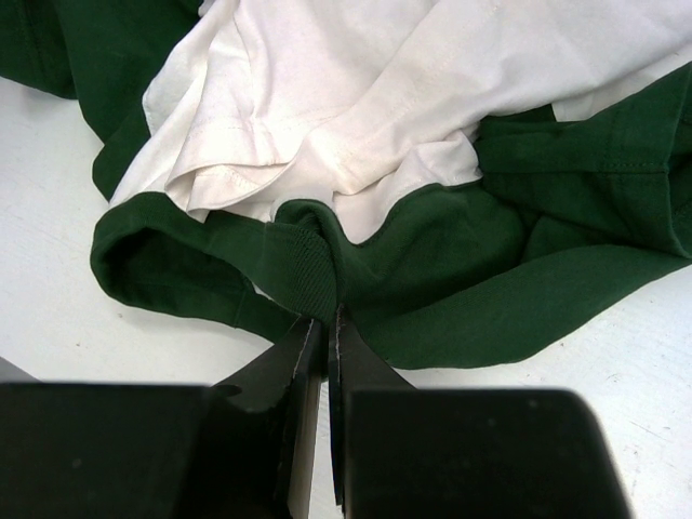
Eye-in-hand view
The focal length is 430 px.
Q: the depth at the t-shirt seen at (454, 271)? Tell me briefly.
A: The t-shirt seen at (454, 271) sits 21.4 cm from the camera.
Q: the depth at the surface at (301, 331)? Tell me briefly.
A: The surface at (301, 331) sits 11.5 cm from the camera.
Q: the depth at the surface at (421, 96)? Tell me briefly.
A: The surface at (421, 96) sits 22.4 cm from the camera.
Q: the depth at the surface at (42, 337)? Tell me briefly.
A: The surface at (42, 337) sits 29.3 cm from the camera.
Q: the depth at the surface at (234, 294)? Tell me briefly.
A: The surface at (234, 294) sits 24.9 cm from the camera.
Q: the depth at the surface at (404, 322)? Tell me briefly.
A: The surface at (404, 322) sits 20.1 cm from the camera.
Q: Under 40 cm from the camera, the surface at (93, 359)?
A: Yep
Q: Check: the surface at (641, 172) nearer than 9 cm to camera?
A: Nope
